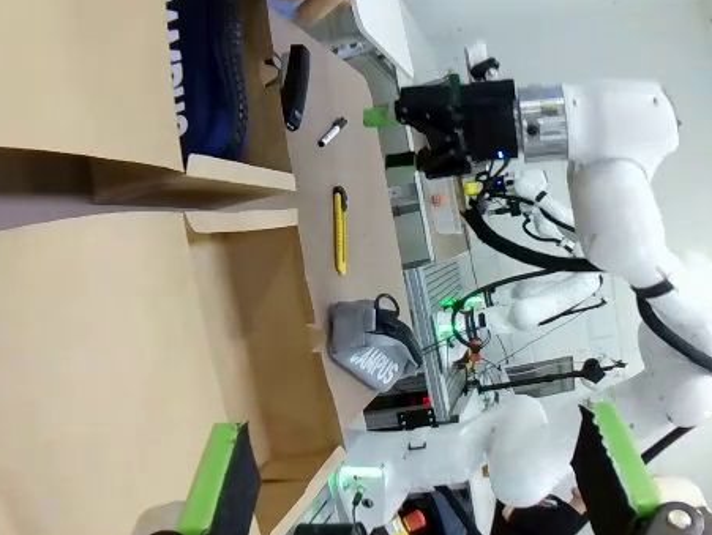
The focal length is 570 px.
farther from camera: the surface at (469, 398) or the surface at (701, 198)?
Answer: The more distant is the surface at (701, 198).
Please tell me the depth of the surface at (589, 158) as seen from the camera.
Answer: Somewhere near 1.9 ft.
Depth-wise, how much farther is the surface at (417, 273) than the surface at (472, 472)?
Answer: 3.7 ft.
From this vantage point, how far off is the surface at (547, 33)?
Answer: It's roughly 11.1 ft from the lens.
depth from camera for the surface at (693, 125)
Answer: It's about 10.0 ft away.
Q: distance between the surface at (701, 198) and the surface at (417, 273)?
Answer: ~7.1 ft
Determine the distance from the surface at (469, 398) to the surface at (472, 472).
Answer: Around 5.2 ft.
